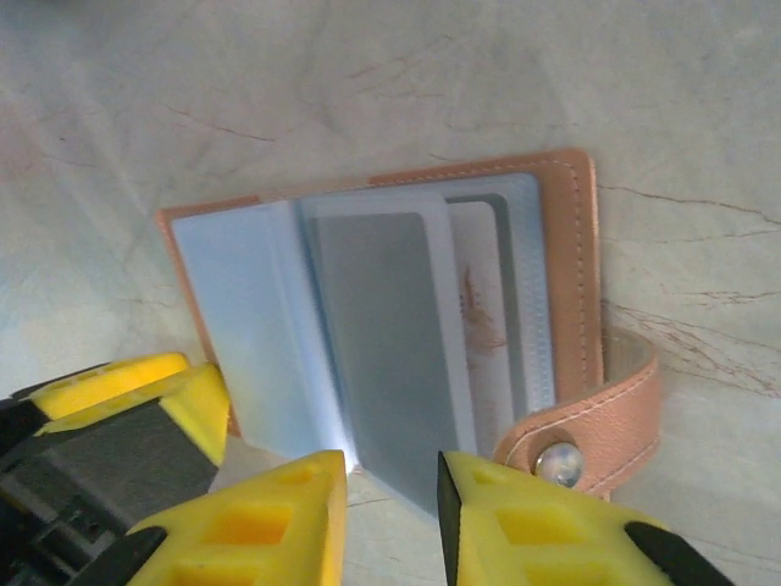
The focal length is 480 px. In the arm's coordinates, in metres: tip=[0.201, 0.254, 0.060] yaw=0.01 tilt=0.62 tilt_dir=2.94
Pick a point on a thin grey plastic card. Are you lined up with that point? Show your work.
Thin grey plastic card: pixel (380, 331)
Where the gripper would land, going straight down: (476, 392)
Gap right in the image ~ -0.027 m
Gap up in the image ~ 0.011 m
Image right, in the arm's axes = (cos(yaw), sin(yaw)) = (cos(0.01), sin(0.01)) = (1.000, 0.010)
Image up, in the arm's axes = (-sin(yaw), cos(yaw)) = (-0.010, 1.000)
Move = gap right * image right + gap up * image up = -0.027 * (1.000, 0.010) + 0.011 * (-0.010, 1.000) = (-0.027, 0.011) m
Goal = tip + move = (0.201, 0.254) + (-0.027, 0.011) = (0.174, 0.265) m
Distance to move = sqrt((-0.027)**2 + 0.011**2) = 0.029 m
Lined up (within 0.02 m)? 0.029 >= 0.02, so no
